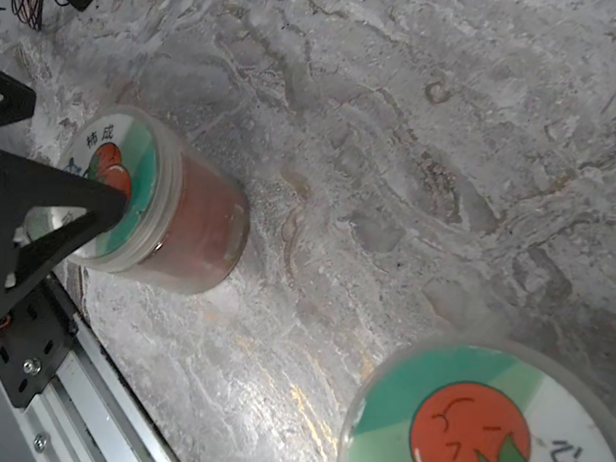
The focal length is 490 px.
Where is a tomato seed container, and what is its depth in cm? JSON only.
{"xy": [176, 243], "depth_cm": 26.0}
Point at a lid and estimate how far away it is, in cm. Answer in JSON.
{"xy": [467, 428], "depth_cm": 14.9}
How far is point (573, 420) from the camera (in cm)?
13.7
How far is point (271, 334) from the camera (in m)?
0.284
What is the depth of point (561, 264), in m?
0.222
